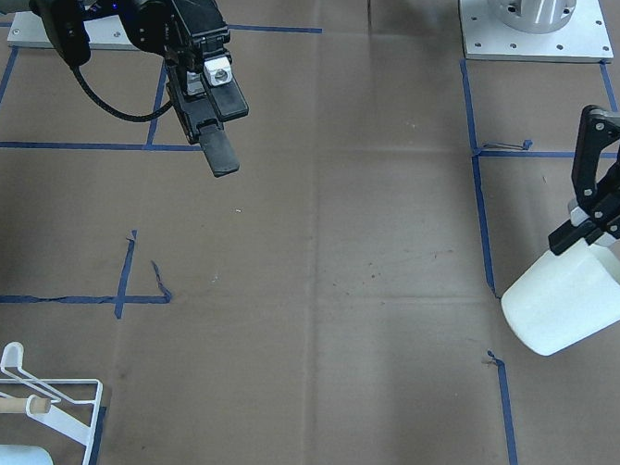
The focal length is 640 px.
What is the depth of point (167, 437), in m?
0.760
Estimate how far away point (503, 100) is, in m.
1.039
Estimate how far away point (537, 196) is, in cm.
95.1
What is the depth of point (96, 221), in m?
0.898
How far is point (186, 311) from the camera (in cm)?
83.6
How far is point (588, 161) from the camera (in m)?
0.432
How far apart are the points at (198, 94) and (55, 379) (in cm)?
46.7
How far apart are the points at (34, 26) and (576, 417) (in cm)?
100.3
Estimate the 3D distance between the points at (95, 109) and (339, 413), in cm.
58.6
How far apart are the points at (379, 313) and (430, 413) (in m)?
0.141
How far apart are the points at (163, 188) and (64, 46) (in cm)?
43.5
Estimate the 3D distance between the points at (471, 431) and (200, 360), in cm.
34.4
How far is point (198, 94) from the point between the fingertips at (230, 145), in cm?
6.1
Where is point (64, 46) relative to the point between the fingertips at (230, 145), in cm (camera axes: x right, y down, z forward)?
-13.6, -8.0, 1.9
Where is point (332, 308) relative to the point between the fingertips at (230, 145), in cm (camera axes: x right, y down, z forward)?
6.0, 18.2, 35.5
